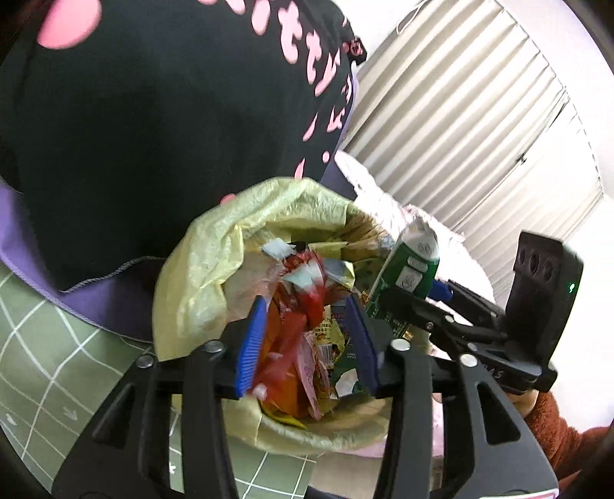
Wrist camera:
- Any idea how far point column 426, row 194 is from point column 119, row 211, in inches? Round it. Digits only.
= 82
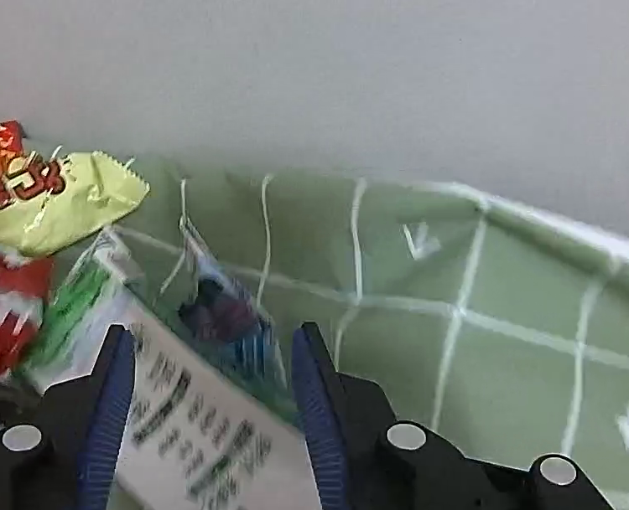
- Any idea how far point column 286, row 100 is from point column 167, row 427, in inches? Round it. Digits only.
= 5
